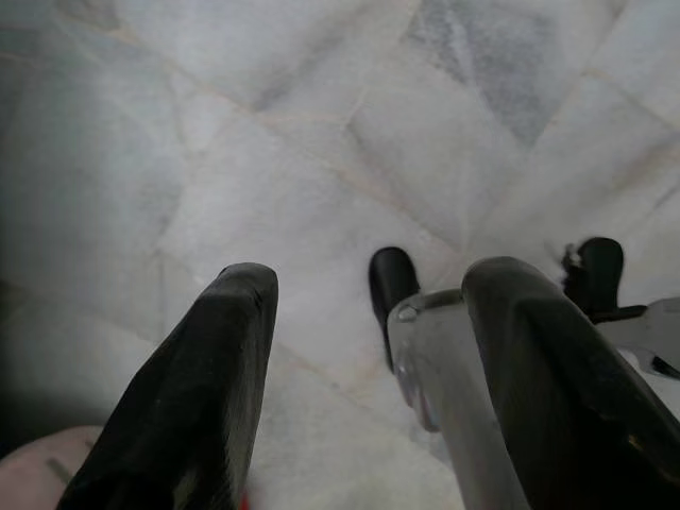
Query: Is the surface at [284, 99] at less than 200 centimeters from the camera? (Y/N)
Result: Y
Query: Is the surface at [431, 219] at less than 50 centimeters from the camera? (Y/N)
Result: N
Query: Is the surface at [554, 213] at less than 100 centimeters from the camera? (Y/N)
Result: Y
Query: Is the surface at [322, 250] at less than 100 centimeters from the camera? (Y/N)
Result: Y
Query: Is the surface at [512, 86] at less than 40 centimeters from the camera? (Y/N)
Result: N
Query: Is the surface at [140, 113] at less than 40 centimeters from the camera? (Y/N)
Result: N
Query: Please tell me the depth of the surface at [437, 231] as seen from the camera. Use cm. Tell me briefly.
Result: In camera coordinates, the surface at [437, 231] has a depth of 63.4 centimeters.
